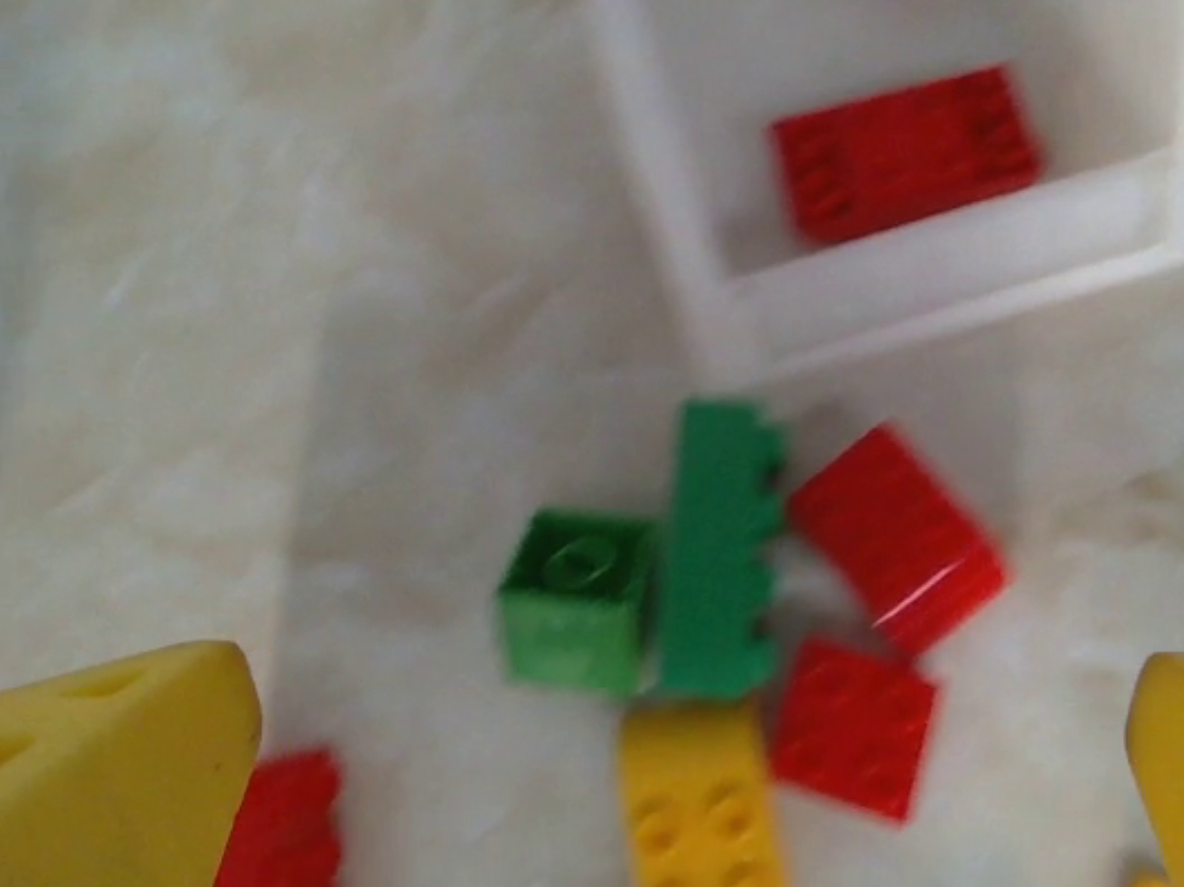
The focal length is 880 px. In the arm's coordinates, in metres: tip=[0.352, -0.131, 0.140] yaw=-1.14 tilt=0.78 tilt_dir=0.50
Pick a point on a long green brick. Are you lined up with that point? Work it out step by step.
Long green brick: at (721, 545)
Going straight down, the gripper lands at: (722, 681)
Offset right in the image ≈ 0.000 m
Offset up in the image ≈ 0.028 m
Image right, in the arm's axes = (cos(yaw), sin(yaw)) = (cos(-1.14), sin(-1.14)) = (0.418, -0.909)
Image up, in the arm's axes = (-sin(yaw), cos(yaw)) = (0.909, 0.418)
Move = offset right × image right + offset up × image up = 0.000 × (0.418, -0.909) + 0.028 × (0.909, 0.418) = (0.025, 0.012) m
Target = tip + move = (0.352, -0.131) + (0.025, 0.012) = (0.377, -0.119) m
Length of the move = √(0.025² + 0.012²) = 0.028 m
Lined up (within 0.02 m)? 0.028 ≥ 0.02, so no
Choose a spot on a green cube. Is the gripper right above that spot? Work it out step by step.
Green cube: at (576, 601)
Going straight down, the gripper lands at: (722, 681)
Offset right in the image ≈ -0.034 m
Offset up in the image ≈ 0.017 m
Image right, in the arm's axes = (cos(yaw), sin(yaw)) = (cos(-1.14), sin(-1.14)) = (0.418, -0.909)
Image up, in the arm's axes = (-sin(yaw), cos(yaw)) = (0.909, 0.418)
Move = offset right × image right + offset up × image up = -0.034 × (0.418, -0.909) + 0.017 × (0.909, 0.418) = (0.001, 0.038) m
Target = tip + move = (0.352, -0.131) + (0.001, 0.038) = (0.353, -0.093) m
Length of the move = √(0.001² + 0.038²) = 0.038 m
Lined up (within 0.02 m)? 0.038 ≥ 0.02, so no
